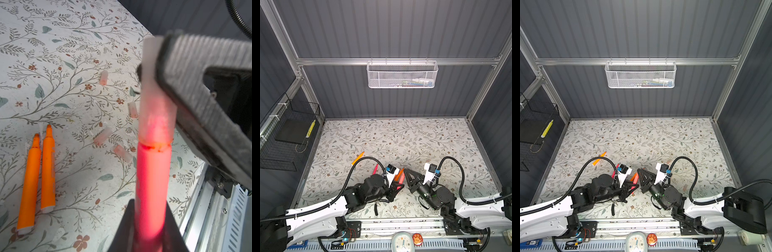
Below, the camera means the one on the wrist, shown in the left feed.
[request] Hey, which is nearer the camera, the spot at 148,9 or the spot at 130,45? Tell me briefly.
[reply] Closer: the spot at 130,45
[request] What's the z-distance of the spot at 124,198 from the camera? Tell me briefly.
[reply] Around 23.9 cm.
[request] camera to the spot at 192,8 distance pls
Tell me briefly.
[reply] The spot at 192,8 sits about 49.3 cm away.
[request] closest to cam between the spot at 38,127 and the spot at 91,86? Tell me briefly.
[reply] Closer: the spot at 38,127
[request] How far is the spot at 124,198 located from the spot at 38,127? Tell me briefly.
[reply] The distance is about 17.9 cm.
